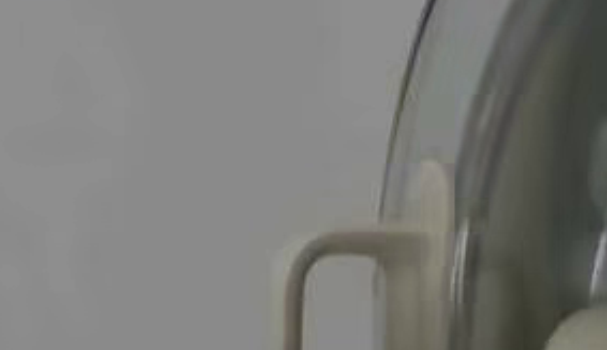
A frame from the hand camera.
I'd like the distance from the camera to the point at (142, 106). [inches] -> 19.7 in
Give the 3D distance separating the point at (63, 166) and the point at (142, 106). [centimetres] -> 7.3 cm
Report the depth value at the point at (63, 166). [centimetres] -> 50.1 cm
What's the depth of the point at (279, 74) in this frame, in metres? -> 0.503 m
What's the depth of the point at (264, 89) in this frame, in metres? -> 0.503 m
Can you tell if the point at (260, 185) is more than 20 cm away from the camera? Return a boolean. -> true
